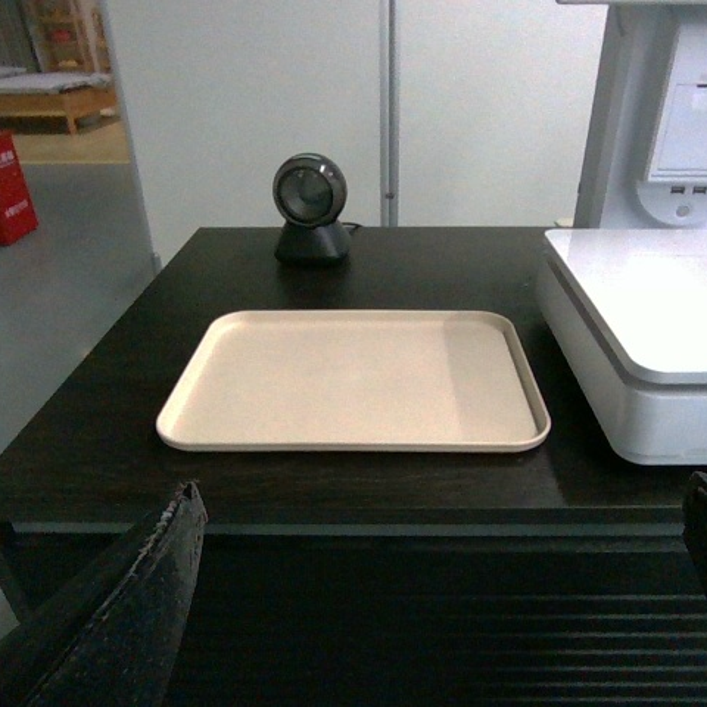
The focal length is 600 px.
Input: distance camera the tray at pixel (333, 379)
In cm, please. A rough figure will do. Answer in JSON.
Output: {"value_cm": 53}
Input: does the tool need to go right to center on the tray at pixel (333, 379)
Answer in JSON.
Output: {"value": false}
